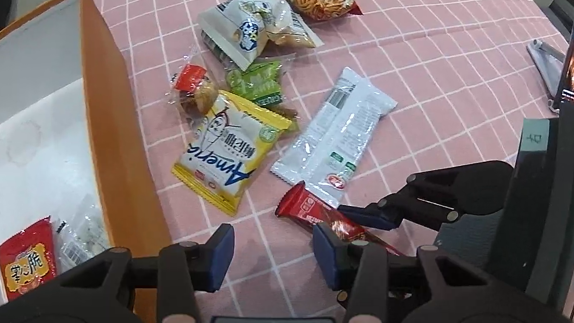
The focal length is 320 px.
Question: If the robot pushed the long white packet at [335, 138] sideways toward the red packet at [27, 266], would it push to the left or right, as seen by the camera?
Answer: left

Question: If you packed items into a bag while scanning the picture left to right, would the red packet at [27, 266] go in after the yellow packet at [232, 150]?
Answer: no

Question: Seen from the camera, does reaching the yellow packet at [232, 150] from its right put the hand between the long white packet at [335, 138] and the yellow packet at [232, 150]?
Answer: yes

Question: To tow the orange box at [101, 75] closer to the centre of the photo, which side of it should the rope be tied to, right or left?
Answer: right

